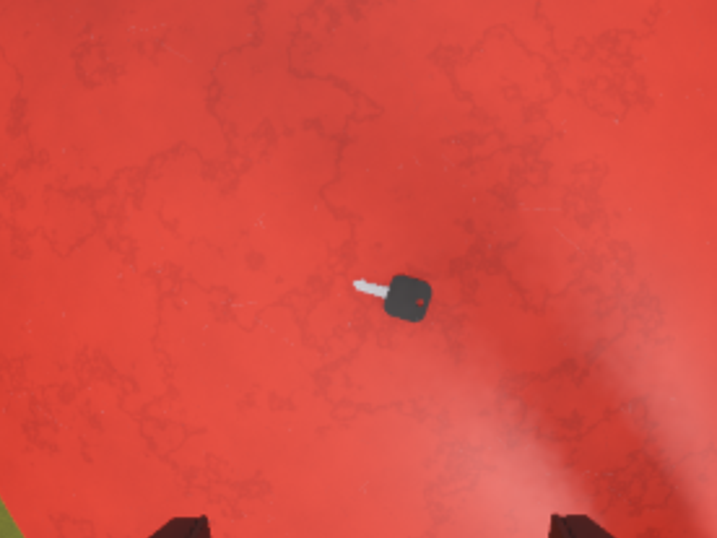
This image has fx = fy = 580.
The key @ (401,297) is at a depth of 12.3 inches.
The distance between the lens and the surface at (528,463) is 12.8 inches.
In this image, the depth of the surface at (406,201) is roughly 12.1 inches.
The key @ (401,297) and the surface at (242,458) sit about 5.5 inches from each other.
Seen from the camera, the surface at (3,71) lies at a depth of 12.1 inches.
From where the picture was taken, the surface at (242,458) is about 13.2 inches away.
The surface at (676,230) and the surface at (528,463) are 6.6 inches apart.
